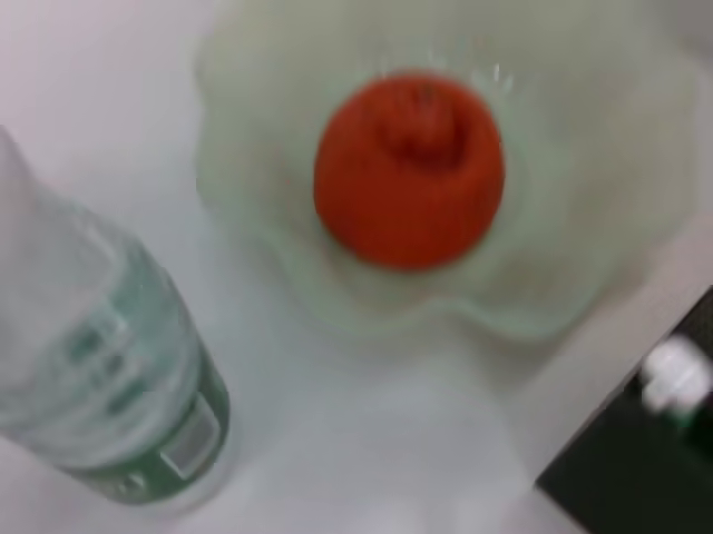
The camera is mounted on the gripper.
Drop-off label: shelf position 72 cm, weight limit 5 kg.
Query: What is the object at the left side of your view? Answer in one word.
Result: Bottle
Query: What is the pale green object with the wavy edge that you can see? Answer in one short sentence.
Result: It is a shallow bowl or dish.
Query: How far does point (460, 435) lie from the point of view of this shot?
Result: Approximately 28.3 cm
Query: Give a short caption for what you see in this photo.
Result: Orange-red fruit in a wavy-edged dish beside a bottle
Query: Judging by depth only, is the bottle at (100, 368) nearer to the viewer than point (539, 412)?
Result: Yes
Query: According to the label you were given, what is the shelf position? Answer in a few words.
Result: 72 cm
